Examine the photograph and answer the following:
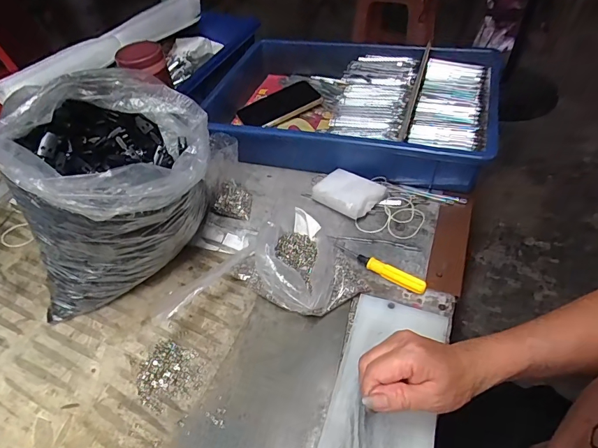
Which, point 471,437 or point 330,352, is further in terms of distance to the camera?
point 471,437

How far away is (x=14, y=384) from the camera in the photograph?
1.339 feet

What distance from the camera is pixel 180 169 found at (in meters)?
0.371

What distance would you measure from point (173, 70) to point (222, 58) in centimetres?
15.4

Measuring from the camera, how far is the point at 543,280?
42.15 inches

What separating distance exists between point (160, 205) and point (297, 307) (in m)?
0.173

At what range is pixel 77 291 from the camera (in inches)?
16.79

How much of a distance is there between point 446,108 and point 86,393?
565mm

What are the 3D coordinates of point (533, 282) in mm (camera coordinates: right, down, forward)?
(631, 159, 1072)

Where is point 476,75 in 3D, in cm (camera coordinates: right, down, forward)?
(27.0, -22.7, 60.5)

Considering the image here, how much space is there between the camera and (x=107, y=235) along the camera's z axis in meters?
0.359

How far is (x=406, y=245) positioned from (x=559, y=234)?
2.973ft

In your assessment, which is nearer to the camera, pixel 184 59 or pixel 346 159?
pixel 346 159

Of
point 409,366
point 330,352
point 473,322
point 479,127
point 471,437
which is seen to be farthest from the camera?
point 473,322

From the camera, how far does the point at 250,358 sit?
16.19 inches

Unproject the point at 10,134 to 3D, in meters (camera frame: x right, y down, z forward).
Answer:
(-0.244, -0.076, 0.326)

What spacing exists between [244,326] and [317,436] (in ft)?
0.448

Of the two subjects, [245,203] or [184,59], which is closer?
[245,203]

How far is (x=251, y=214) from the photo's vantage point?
1.804 feet

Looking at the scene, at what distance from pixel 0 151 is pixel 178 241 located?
0.597 ft

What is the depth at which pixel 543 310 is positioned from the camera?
1.034m

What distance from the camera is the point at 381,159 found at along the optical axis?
0.525 m

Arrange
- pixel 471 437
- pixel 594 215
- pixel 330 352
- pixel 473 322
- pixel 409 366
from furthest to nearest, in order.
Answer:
pixel 594 215 → pixel 473 322 → pixel 471 437 → pixel 330 352 → pixel 409 366
